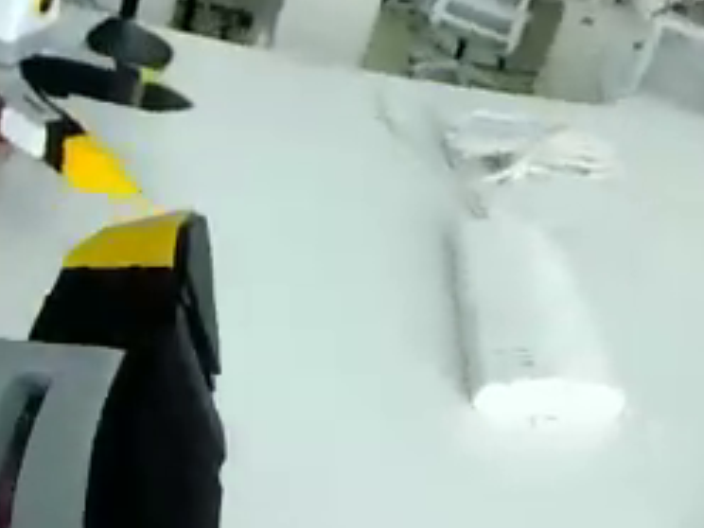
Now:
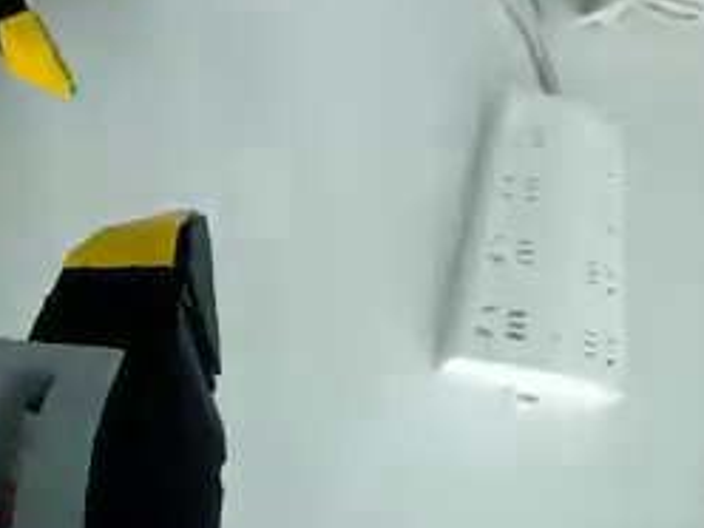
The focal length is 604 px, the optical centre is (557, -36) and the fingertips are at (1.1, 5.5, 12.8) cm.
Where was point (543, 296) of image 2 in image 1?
[542, 339]
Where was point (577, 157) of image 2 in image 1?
[536, 254]
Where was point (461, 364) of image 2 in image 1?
[490, 391]
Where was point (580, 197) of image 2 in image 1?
[548, 280]
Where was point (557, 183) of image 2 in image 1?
[526, 270]
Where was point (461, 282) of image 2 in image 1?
[468, 342]
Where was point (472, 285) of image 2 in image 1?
[479, 340]
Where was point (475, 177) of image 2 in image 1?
[454, 278]
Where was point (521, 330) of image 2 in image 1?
[531, 360]
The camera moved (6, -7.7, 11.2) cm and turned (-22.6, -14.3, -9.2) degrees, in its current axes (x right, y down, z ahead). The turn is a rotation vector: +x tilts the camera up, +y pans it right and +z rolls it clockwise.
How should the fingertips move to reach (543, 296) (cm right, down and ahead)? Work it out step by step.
Same point in image 1: (542, 339)
Lens distortion: too large to triangulate
Depth: about 28.0 cm
Right of the camera: about -0.7 cm
Down from the camera: about 17.3 cm
Offset = (right, down, depth) - fingertips = (-0.7, 17.3, 28.0) - (1.1, 5.5, 12.8) = (-1.8, 11.8, 15.2) cm
Between the fingers? no
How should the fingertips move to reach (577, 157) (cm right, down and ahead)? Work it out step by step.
Same point in image 1: (536, 254)
Lens distortion: too large to triangulate
Depth: about 37.2 cm
Right of the camera: about 1.3 cm
Down from the camera: about 12.3 cm
Offset = (right, down, depth) - fingertips = (1.3, 12.3, 37.2) - (1.1, 5.5, 12.8) = (0.2, 6.8, 24.4) cm
Between the fingers? no
